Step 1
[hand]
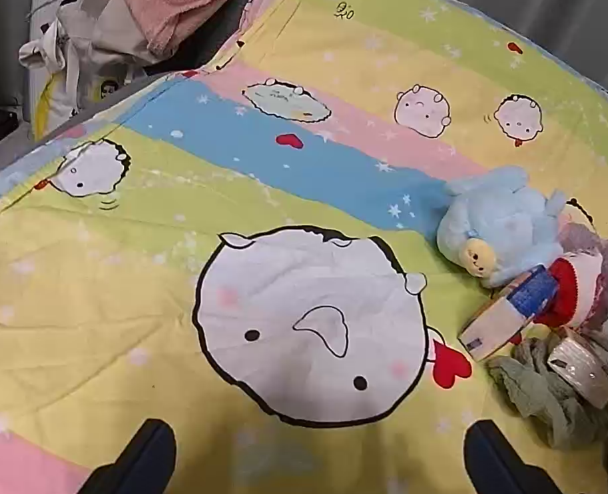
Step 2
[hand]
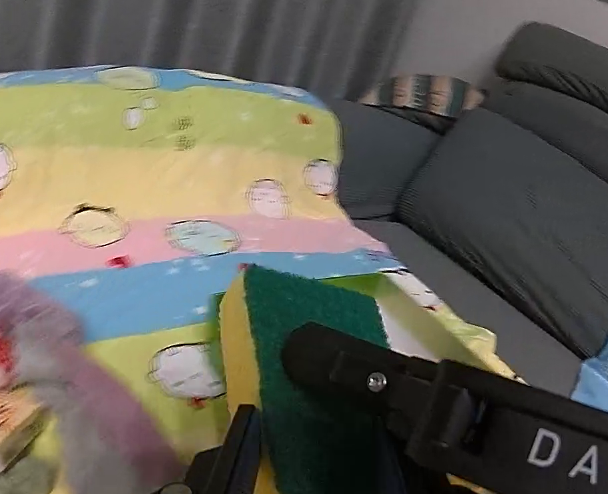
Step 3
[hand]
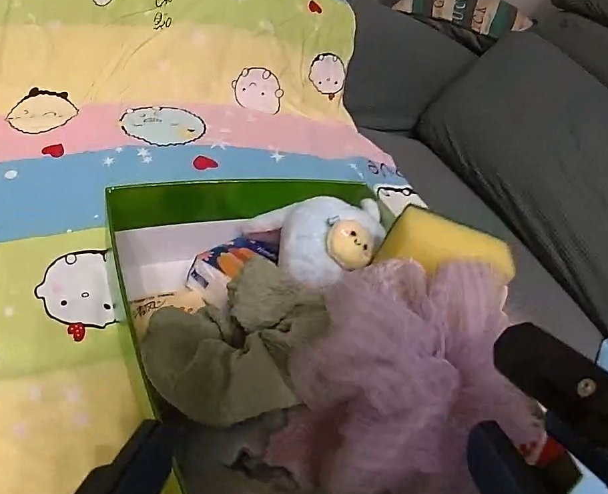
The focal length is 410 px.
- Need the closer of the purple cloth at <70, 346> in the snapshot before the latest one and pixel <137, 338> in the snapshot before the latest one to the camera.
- The purple cloth at <70, 346> in the snapshot before the latest one.
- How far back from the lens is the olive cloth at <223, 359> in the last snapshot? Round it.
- 6 inches.
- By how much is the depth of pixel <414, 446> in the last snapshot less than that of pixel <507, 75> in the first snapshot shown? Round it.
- 15 inches.
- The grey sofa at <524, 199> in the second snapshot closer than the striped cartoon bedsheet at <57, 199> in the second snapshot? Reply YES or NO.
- NO.
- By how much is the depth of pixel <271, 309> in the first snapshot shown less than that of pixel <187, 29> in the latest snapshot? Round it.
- 10 inches.
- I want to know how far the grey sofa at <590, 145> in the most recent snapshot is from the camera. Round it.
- 22 inches.
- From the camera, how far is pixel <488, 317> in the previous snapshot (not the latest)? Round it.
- 25 inches.
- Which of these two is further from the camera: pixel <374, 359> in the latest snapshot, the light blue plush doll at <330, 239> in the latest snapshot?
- The light blue plush doll at <330, 239> in the latest snapshot.
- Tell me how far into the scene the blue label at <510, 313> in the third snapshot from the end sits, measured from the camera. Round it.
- 9 inches.
